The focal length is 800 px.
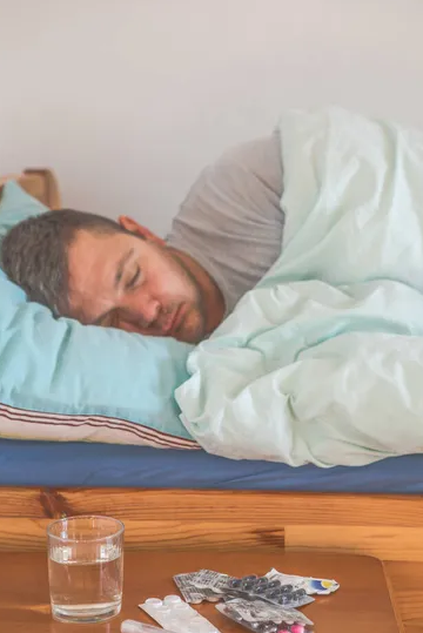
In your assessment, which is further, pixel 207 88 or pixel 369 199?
pixel 207 88

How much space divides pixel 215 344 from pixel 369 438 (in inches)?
10.0

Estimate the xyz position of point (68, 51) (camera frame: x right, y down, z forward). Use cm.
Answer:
(-33, -61, 184)

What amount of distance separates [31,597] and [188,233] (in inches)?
31.8

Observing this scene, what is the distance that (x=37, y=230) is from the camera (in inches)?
52.0

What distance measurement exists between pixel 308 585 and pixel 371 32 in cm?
133

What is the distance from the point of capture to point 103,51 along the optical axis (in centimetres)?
183

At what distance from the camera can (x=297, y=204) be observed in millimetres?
1287

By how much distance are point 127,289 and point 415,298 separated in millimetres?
448

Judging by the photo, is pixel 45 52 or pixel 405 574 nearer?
pixel 405 574

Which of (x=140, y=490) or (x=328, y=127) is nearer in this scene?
(x=140, y=490)

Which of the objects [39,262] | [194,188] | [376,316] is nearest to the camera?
[376,316]

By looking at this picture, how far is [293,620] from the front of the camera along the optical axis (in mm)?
774

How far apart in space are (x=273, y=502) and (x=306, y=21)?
4.02ft

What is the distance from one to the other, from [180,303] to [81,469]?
16.6 inches

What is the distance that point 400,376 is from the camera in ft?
2.98

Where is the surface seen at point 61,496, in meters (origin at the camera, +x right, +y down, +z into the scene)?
(-0.18, 0.21, 0.95)

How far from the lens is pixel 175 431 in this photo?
0.96 metres

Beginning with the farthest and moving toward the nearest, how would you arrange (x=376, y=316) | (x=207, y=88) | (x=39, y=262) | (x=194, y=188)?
1. (x=207, y=88)
2. (x=194, y=188)
3. (x=39, y=262)
4. (x=376, y=316)

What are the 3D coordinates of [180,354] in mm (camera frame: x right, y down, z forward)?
(-42, 51, 1076)

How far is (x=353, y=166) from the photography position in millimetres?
1283

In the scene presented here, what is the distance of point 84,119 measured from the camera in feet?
6.11

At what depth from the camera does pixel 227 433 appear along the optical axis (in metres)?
0.92
